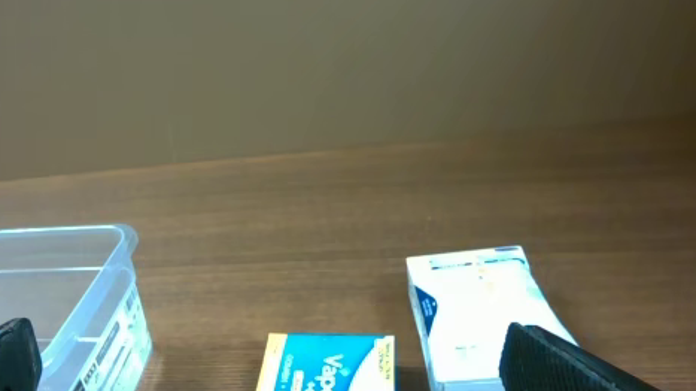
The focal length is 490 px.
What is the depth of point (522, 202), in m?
0.46
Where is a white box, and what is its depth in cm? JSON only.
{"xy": [477, 333], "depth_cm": 27.3}
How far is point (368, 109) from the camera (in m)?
0.60
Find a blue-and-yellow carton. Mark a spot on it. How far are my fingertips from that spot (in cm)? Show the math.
Where the fingertips would meet: pixel (282, 345), depth ≈ 9.5 cm
Blue-and-yellow carton: pixel (324, 388), depth ≈ 26.9 cm
Ahead = object depth - fingertip depth = 26.9 - 9.5 = 17.4 cm
Right of the fingertips ≈ 2.3 cm
Down from the fingertips ≈ 8.8 cm
Straight-line distance = √(ahead² + right² + down²) = √(17.4² + 2.3² + 8.8²) = 19.6 cm
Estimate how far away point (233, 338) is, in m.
0.35
